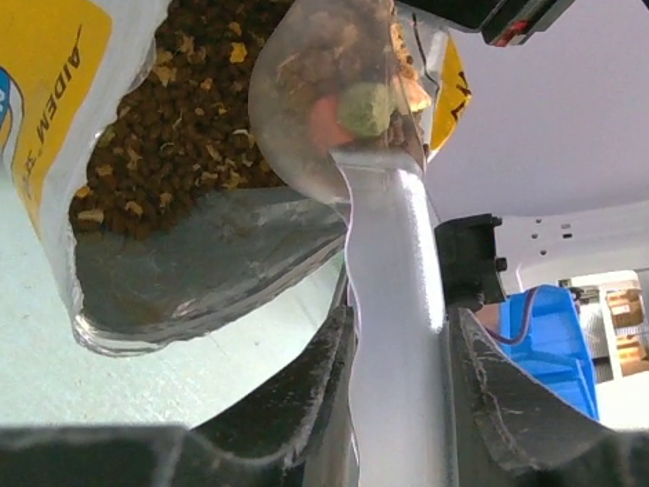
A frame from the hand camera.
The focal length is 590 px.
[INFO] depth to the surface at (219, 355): 0.41 metres
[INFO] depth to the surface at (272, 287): 0.22 metres
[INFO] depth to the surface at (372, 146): 0.15 metres
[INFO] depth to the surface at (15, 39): 0.22 metres
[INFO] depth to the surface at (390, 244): 0.14 metres
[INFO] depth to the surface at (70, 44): 0.20 metres
